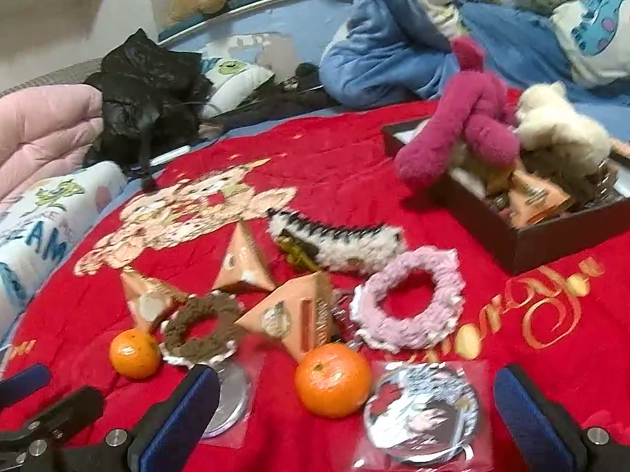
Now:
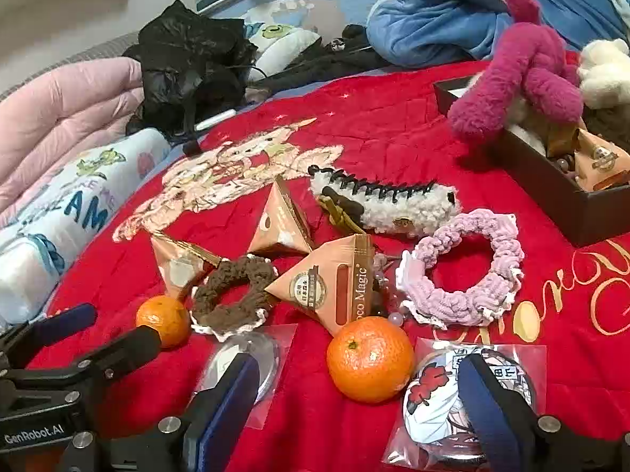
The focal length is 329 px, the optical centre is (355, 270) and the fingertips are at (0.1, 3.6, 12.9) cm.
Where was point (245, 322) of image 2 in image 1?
[216, 353]
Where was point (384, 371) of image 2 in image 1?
[346, 389]
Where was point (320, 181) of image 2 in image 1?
[278, 223]
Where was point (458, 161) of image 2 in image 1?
[404, 203]
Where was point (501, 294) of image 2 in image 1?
[444, 320]
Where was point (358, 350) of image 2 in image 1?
[323, 371]
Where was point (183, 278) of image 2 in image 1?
[153, 312]
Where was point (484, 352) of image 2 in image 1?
[431, 369]
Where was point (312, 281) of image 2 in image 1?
[278, 314]
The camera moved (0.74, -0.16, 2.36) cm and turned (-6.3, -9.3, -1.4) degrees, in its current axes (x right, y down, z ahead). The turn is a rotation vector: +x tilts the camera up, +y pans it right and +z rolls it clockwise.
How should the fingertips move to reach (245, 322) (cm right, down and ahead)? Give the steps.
Match in image 1: (216, 353)
Lens distortion: too large to triangulate
Depth ≈ 17.7 cm
Right of the camera ≈ -6.2 cm
Down from the camera ≈ 2.9 cm
Offset = (right, down, depth) - fingertips = (-6.2, 2.9, 17.7) - (0.1, 3.6, 12.9) = (-6.3, -0.7, 4.8) cm
Is that point where the fingertips would close? no
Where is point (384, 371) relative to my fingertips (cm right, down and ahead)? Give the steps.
Match in image 1: (346, 389)
Lens distortion: small
Without the rotation = (346, 389) rotated by (6.3, 9.3, 1.4) degrees = (397, 351)
Parallax in y = 351 - 371 = -20 px
Pixels from centre = 351 - 270 = 81 px
Depth = (focal length · move down - pixels from centre · move ahead) / parallax = (329 · (-0.16) - 81 · 2.36) / (-20) = (-52.64 - 191.16) / (-20) = -243.8 / (-20) = 12.2 cm
Right of the camera ≈ 1.1 cm
Down from the camera ≈ 3.9 cm
Offset = (right, down, depth) - fingertips = (1.1, 3.9, 12.2) - (0.1, 3.6, 12.9) = (1.0, 0.3, -0.7) cm
Is that point where the fingertips would close? yes
